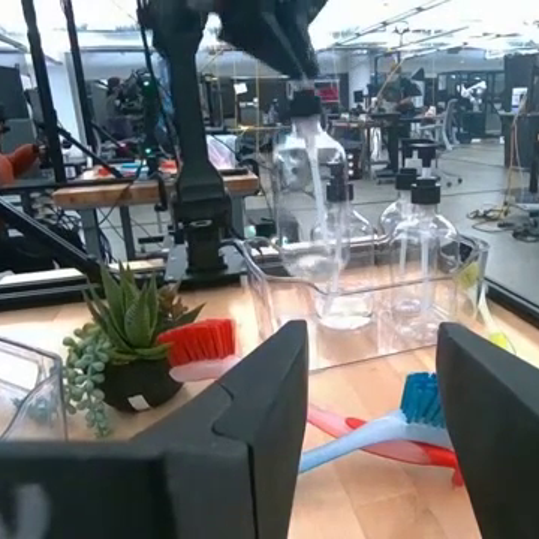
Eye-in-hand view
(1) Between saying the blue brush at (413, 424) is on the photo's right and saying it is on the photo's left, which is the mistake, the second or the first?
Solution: the second
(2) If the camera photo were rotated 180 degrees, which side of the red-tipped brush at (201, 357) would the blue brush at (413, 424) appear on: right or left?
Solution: left
